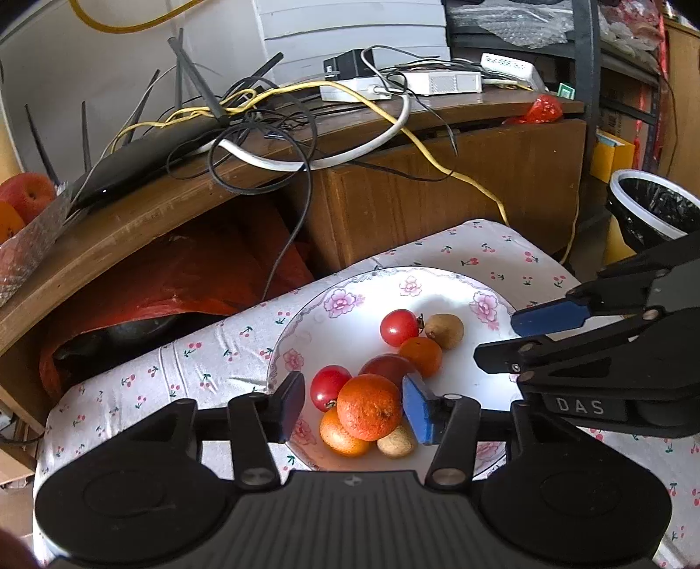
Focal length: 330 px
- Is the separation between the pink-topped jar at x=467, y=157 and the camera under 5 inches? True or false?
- There isn't a pink-topped jar in this view.
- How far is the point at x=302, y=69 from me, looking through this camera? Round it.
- It's about 18 inches away.
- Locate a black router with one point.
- x=144, y=162
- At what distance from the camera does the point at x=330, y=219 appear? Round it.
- It's about 13 inches away.
